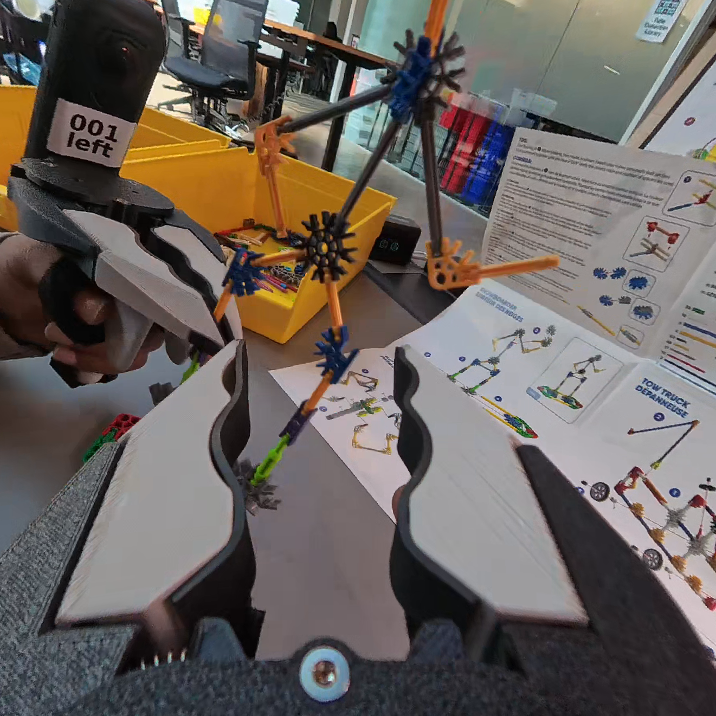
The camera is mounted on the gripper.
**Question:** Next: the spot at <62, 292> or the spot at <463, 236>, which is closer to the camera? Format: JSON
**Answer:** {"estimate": "spot at <62, 292>"}

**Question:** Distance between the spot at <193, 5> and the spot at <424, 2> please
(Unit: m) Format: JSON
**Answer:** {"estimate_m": 2.56}

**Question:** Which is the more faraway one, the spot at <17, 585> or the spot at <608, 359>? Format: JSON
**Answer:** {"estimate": "spot at <608, 359>"}

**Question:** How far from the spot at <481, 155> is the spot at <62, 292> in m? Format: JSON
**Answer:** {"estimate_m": 5.18}

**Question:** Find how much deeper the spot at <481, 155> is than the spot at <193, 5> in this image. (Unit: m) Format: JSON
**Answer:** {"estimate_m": 0.91}

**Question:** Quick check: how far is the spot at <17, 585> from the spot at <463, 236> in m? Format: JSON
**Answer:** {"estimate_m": 4.02}

